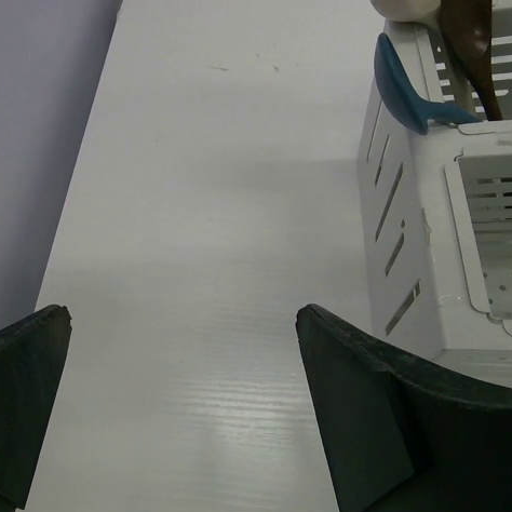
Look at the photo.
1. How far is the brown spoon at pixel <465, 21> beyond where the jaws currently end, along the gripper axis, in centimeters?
Approx. 13.7 centimeters.
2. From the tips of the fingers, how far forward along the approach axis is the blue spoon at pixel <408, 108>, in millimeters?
Approx. 59 millimeters.
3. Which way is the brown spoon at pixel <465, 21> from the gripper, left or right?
Right.
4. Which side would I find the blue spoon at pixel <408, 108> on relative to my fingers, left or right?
Right.
